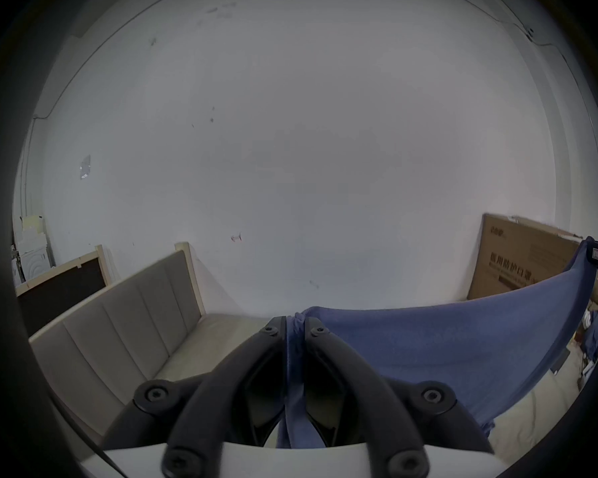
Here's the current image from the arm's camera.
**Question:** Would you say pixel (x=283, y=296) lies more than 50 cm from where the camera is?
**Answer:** yep

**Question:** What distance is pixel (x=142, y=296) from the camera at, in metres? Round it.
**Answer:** approximately 0.50 m

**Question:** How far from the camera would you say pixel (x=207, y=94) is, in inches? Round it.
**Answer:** approximately 25 in

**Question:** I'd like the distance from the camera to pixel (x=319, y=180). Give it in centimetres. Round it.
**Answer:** approximately 72 cm

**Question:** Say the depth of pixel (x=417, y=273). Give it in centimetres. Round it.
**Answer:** approximately 80 cm

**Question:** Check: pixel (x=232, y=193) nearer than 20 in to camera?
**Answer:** nope

